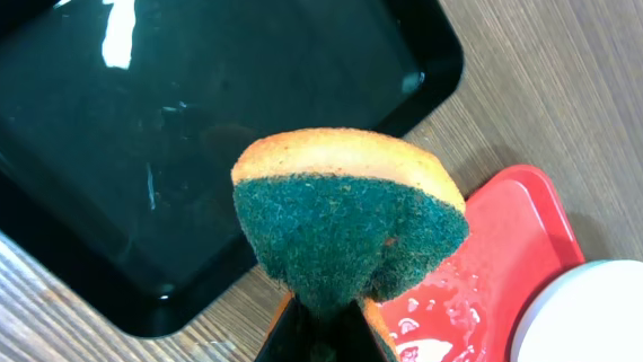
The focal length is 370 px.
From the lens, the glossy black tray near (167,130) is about 0.227 m away.
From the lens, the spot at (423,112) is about 0.248 m away.
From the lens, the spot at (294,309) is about 0.081 m away.
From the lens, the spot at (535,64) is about 0.317 m away.
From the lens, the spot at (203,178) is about 0.238 m away.
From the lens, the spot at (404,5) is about 0.248 m away.
